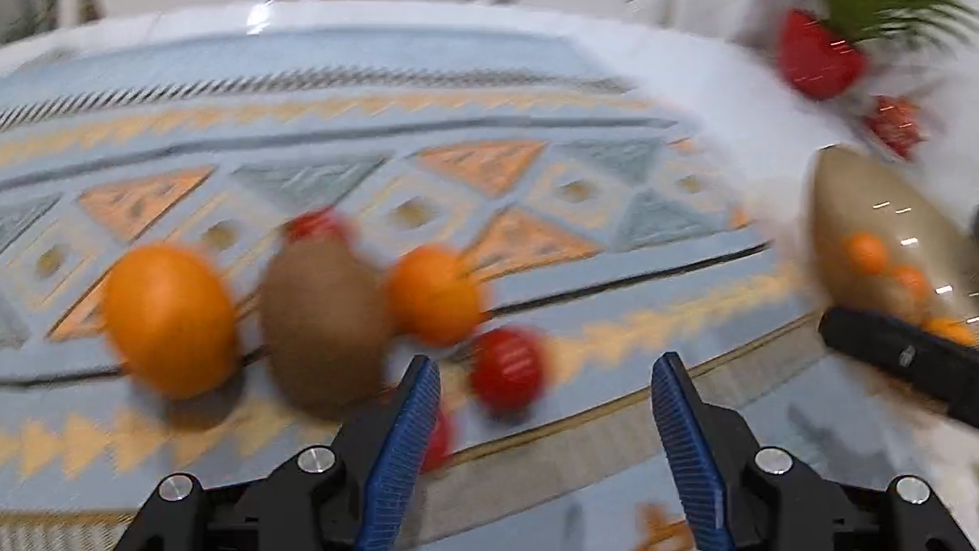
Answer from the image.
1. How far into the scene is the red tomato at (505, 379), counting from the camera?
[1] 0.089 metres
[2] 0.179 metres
[2]
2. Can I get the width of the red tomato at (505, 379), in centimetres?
2.7 centimetres
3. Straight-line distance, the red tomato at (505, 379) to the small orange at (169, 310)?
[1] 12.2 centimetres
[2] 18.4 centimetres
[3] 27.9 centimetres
[1]
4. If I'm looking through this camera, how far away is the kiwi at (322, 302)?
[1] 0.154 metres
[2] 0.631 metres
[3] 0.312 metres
[1]
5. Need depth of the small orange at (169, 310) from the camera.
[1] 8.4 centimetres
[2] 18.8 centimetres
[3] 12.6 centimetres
[3]
